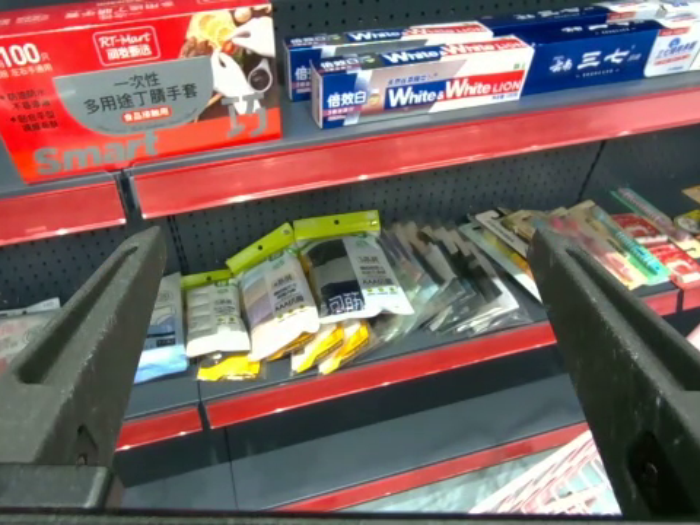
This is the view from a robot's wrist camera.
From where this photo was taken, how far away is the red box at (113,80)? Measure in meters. Approximately 0.373 m.
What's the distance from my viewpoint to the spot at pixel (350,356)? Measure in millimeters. 746 mm.
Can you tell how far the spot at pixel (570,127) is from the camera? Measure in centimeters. Maybe 54.1 cm.
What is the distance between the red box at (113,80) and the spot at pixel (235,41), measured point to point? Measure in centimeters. They're about 10.4 cm apart.
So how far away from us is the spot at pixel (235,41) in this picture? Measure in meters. Approximately 0.388 m.
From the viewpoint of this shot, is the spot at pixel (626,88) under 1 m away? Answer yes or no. yes
